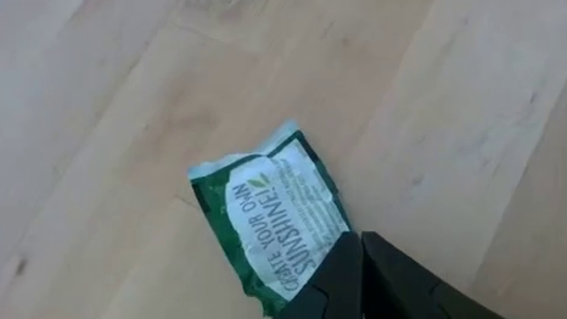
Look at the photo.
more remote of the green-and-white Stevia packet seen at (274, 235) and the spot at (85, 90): The spot at (85, 90).
